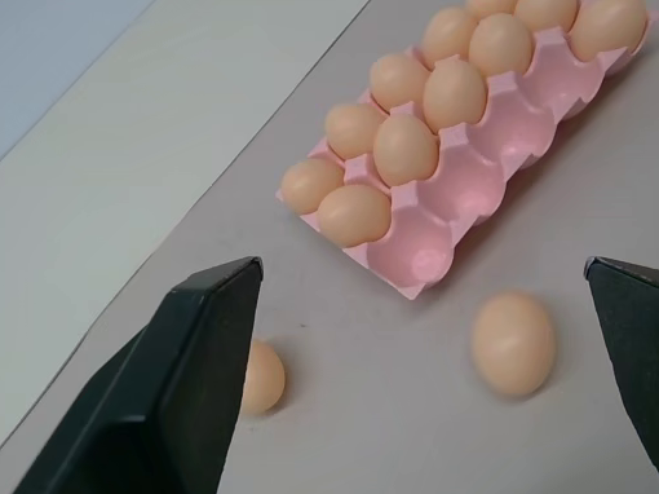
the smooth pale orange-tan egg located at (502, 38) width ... 37 mm
